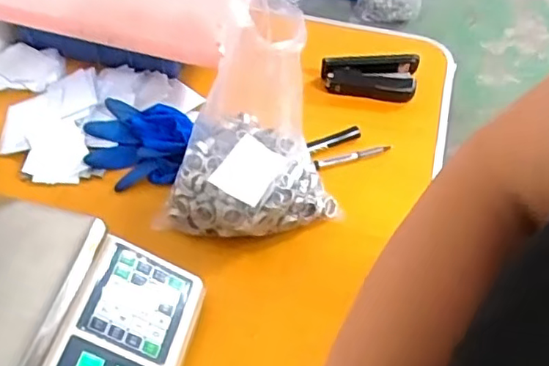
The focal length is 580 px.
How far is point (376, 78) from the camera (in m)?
0.74
